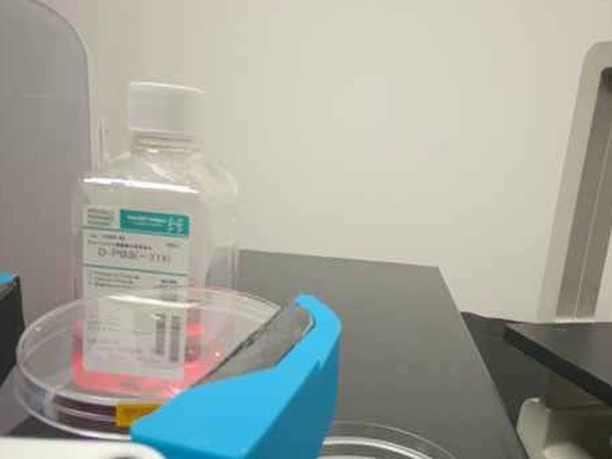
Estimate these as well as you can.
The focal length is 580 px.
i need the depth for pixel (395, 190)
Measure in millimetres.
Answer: approx. 1109 mm
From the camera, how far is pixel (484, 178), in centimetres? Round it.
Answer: approx. 108 cm
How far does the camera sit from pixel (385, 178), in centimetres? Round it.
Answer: approx. 111 cm
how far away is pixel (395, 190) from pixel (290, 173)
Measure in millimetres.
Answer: approx. 207 mm
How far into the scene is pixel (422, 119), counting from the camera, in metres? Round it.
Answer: approx. 1.08 m
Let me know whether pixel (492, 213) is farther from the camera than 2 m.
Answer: no
